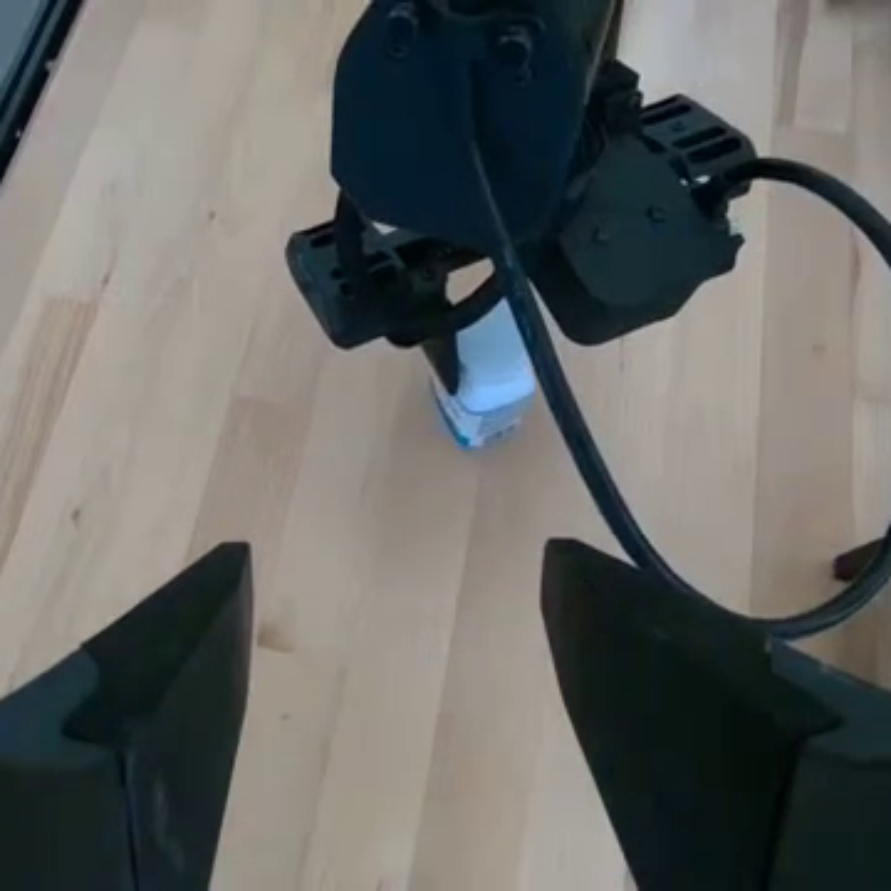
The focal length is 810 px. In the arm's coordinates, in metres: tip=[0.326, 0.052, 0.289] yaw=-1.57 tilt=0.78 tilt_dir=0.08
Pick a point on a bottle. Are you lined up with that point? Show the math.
Bottle: at (481, 409)
Where the gripper would land if lowered straight down: (404, 731)
Error right in the image ≈ 0.040 m
Error up in the image ≈ 0.139 m
Image right, in the arm's axes = (cos(yaw), sin(yaw)) = (cos(-1.57), sin(-1.57)) = (0.001, -1.000)
Image up, in the arm's axes = (-sin(yaw), cos(yaw)) = (1.000, 0.001)
Move = error right · image right + error up · image up = 0.040 · (0.001, -1.000) + 0.139 · (1.000, 0.001) = (0.139, -0.040) m
Goal = tip + move = (0.326, 0.052) + (0.139, -0.040) = (0.465, 0.012) m
Distance to move = √(0.139² + (-0.040)²) = 0.145 m
Lined up (within 0.02 m)? 0.145 ≥ 0.02, so no
